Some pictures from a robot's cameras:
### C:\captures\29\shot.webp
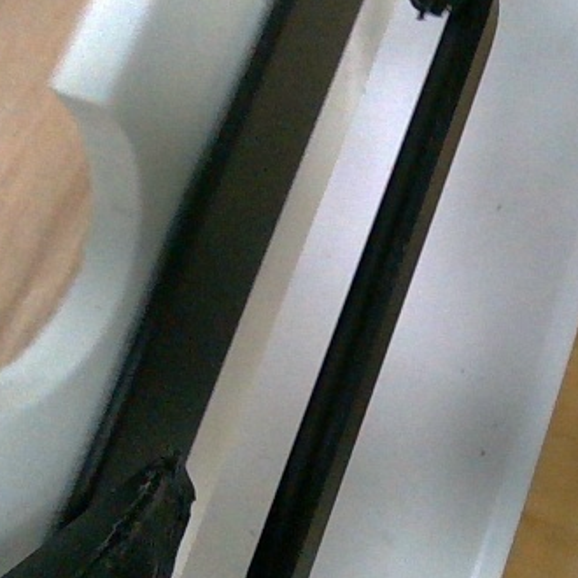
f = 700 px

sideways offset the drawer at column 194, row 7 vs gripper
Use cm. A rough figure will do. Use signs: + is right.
-4
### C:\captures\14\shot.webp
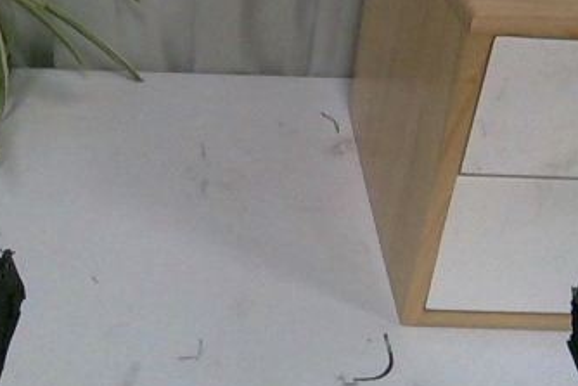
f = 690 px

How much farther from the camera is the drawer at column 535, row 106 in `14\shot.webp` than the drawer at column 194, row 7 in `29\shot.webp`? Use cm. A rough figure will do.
25
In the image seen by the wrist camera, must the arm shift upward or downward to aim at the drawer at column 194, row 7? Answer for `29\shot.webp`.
up
